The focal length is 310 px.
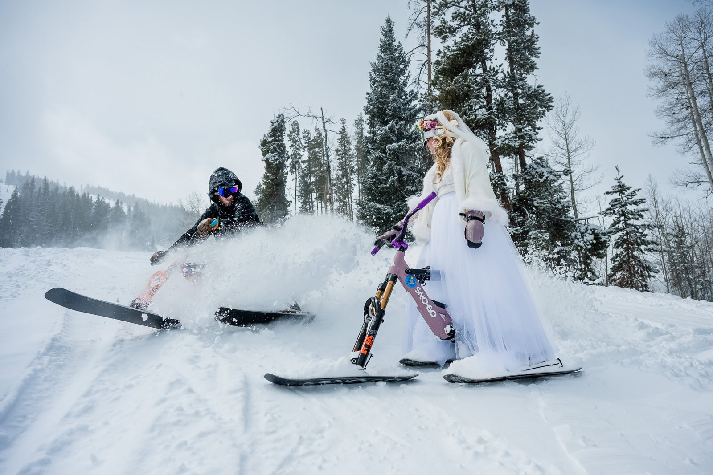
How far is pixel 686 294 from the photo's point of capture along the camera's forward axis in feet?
95.9

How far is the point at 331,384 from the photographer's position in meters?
2.10

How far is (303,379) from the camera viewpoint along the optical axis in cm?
196

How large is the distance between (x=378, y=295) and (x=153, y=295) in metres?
2.58

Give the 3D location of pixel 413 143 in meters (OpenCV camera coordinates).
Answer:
(3.31, -5.47, 18.06)

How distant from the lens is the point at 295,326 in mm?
3736

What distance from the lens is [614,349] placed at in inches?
123

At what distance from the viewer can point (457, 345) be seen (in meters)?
2.94

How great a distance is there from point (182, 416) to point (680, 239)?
40.0 metres

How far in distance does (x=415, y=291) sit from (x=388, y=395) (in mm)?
927

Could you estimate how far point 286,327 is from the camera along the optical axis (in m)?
3.67

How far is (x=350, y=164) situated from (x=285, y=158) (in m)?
9.56

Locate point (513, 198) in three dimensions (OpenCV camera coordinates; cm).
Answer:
(615, -152, 1216)

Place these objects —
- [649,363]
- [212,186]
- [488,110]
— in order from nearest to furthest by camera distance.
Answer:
[649,363] → [212,186] → [488,110]

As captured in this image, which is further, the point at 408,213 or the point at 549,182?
the point at 549,182

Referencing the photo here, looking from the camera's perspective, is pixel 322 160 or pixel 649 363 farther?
pixel 322 160

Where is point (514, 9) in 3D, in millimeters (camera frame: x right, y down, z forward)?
(7313, -10532, 14328)

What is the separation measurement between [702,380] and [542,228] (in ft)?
34.4

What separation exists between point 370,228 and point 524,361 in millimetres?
14707

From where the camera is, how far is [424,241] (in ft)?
10.7

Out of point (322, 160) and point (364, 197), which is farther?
point (322, 160)

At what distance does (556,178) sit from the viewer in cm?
1177

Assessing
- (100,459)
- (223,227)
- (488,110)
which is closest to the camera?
(100,459)
